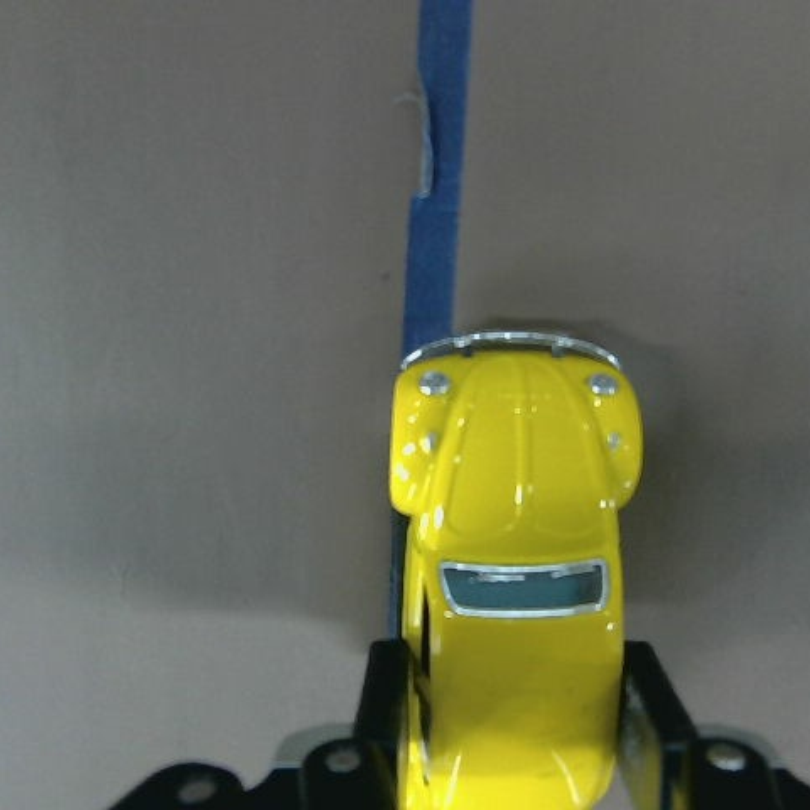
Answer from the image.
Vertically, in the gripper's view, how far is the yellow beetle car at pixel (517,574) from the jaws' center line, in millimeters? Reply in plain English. 32 millimetres up in the wrist view.
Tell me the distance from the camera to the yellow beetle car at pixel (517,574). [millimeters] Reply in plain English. Somewhere near 134 millimetres.
